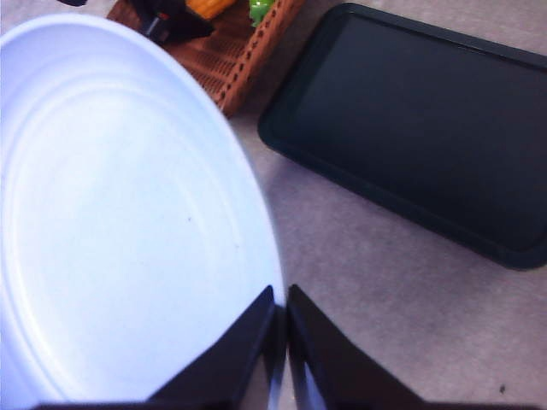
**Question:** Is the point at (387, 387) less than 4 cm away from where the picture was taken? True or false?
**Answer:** false

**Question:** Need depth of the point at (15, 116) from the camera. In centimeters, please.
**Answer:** 16.7 cm

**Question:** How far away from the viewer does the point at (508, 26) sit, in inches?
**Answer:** 12.8 in

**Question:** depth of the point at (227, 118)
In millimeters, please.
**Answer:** 379 mm

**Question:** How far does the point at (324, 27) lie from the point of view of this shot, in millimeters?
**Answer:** 387 mm

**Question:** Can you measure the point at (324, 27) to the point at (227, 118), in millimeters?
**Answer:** 133 mm

